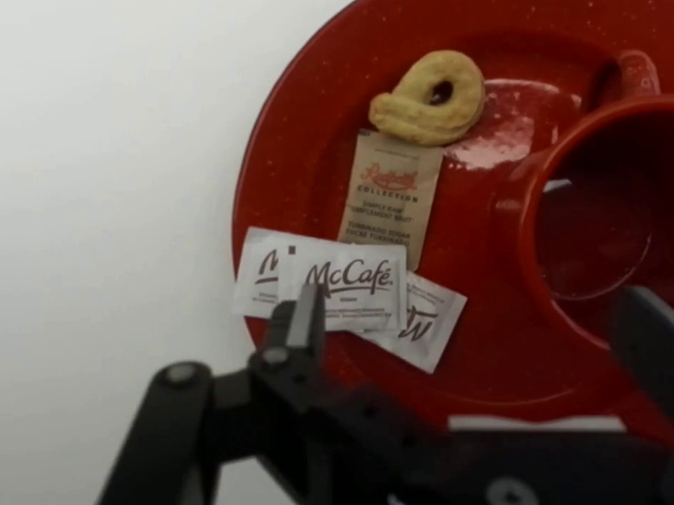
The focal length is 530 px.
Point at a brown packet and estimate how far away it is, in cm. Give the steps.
Position in the image: (394, 197)
Opposite edges: (378, 244), (401, 141)
Size in pixels = sqrt((401 - 378)^2 + (244 - 141)^2) = 106 px
True size: about 5.2 cm
Depth = focal length * true size / size in pixels = 530 * 5.2 / 106 = 26.0 cm
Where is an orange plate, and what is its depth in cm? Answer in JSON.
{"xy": [294, 155], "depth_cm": 25.1}
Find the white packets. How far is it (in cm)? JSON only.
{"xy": [355, 286], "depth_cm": 25.7}
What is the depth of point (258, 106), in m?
0.267
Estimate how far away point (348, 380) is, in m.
0.262
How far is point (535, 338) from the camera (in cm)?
26.7
